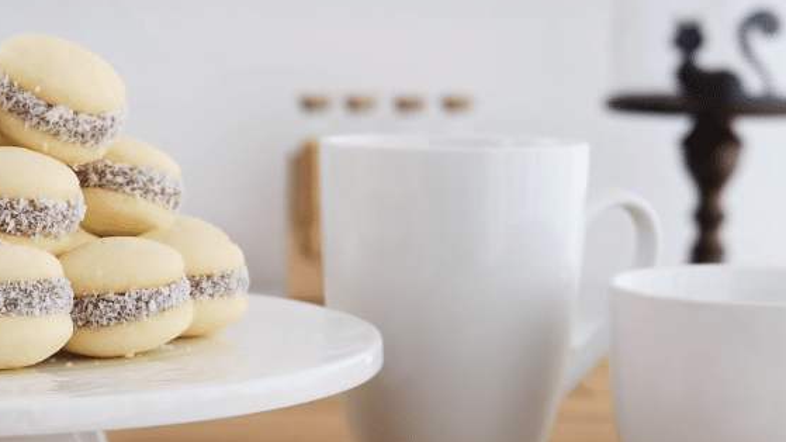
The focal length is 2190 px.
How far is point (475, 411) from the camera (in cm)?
78.6
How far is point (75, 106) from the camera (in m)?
0.676
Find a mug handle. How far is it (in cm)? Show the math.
Pixel: (644, 258)
Edge pixels: (564, 396), (641, 200)
Size in the image = sqrt((641 - 564)**2 + (396 - 200)**2) = 211 px
Physical size ~ 8.0 cm
Distance from the camera = focal length * physical size / size in the image = 2190 * 8.0 / 211 = 83.0 cm
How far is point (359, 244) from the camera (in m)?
0.789
